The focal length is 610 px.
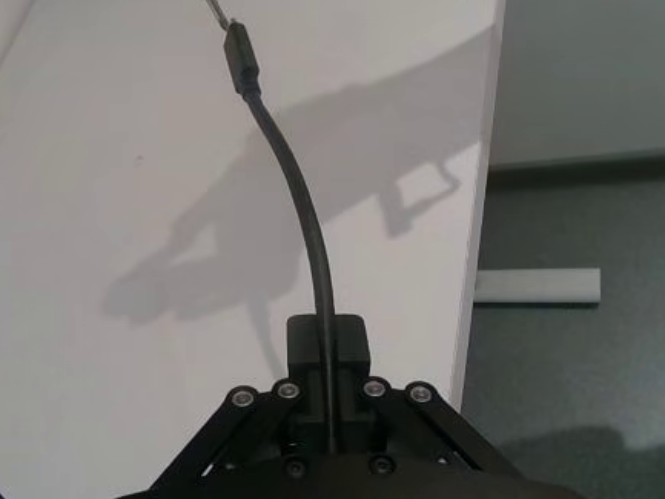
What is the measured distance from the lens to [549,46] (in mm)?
1224

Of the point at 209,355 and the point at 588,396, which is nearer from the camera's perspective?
the point at 209,355

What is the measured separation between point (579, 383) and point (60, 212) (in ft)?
3.640

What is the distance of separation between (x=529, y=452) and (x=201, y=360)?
102.8 centimetres

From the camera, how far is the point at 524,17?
1.179 m

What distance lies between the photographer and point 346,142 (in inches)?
16.28

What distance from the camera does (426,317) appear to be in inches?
12.14

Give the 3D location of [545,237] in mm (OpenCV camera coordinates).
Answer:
(518, -29, 1497)

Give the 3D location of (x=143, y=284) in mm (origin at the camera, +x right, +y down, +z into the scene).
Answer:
(-130, 24, 409)

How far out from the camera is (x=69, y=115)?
581 mm

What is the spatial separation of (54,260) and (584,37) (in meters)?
1.098

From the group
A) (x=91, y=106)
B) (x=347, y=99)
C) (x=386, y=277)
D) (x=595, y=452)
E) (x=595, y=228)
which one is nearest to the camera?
(x=386, y=277)

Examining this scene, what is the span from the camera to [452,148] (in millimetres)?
371

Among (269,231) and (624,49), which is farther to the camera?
(624,49)

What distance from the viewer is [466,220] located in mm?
335

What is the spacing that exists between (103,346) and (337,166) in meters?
0.194

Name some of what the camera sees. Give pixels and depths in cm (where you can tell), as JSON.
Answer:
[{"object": "cord", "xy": [298, 189]}, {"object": "white table", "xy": [45, 281], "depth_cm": 44.5}, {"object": "plug", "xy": [238, 57]}]

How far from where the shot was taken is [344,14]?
0.511 m
